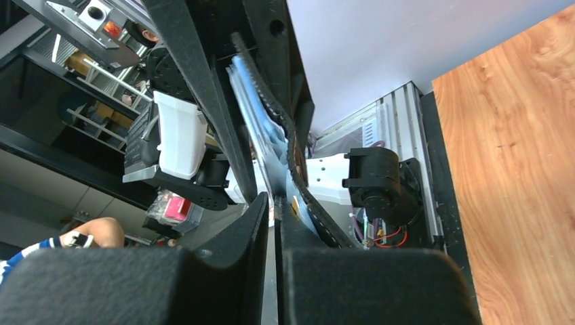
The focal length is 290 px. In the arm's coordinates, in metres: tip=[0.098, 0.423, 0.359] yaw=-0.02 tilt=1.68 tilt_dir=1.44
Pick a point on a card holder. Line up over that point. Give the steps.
Card holder: pixel (268, 129)
Where the gripper would land: (273, 198)
Error right in the image ≈ 0.021 m
Error up in the image ≈ 0.015 m
Image right, in the arm's axes = (cos(yaw), sin(yaw)) = (cos(-0.02), sin(-0.02)) = (1.000, -0.020)
Image up, in the arm's axes = (-sin(yaw), cos(yaw)) = (0.020, 1.000)
Move = error right × image right + error up × image up = 0.021 × (1.000, -0.020) + 0.015 × (0.020, 1.000) = (0.021, 0.015) m
Target = tip + move = (0.098, 0.423) + (0.021, 0.015) = (0.119, 0.438) m
Length of the move = √(0.021² + 0.015²) = 0.026 m
Lined up to begin with (within 0.02 m)? 0.026 ≥ 0.02, so no
